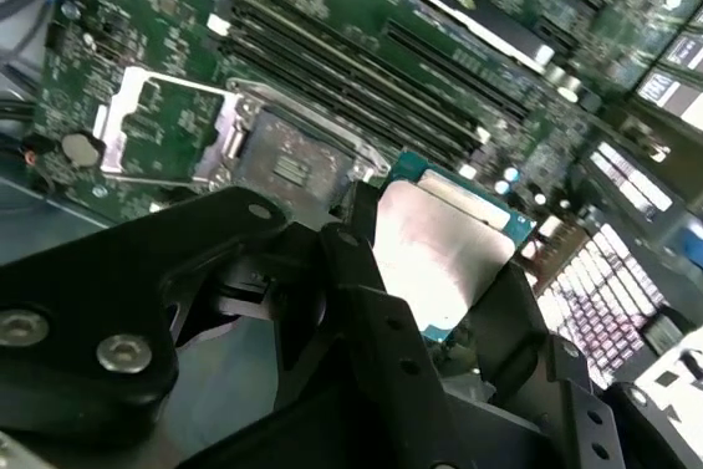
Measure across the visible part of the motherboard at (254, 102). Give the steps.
Actual size ≈ 32.4 cm
Edges: (39, 102), (610, 102)
Size in the image = 610 − 39 = 571 px
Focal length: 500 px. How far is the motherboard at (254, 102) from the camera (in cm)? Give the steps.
Depth = focal length × actual size ÷ size in the image = 500 × 32.4 ÷ 571 = 28.4 cm
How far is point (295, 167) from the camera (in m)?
0.293
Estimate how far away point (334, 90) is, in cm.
27.0
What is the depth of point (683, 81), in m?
0.233
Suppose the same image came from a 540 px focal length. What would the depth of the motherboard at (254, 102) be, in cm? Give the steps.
Depth = focal length × actual size ÷ size in the image = 540 × 32.4 ÷ 571 = 30.6 cm
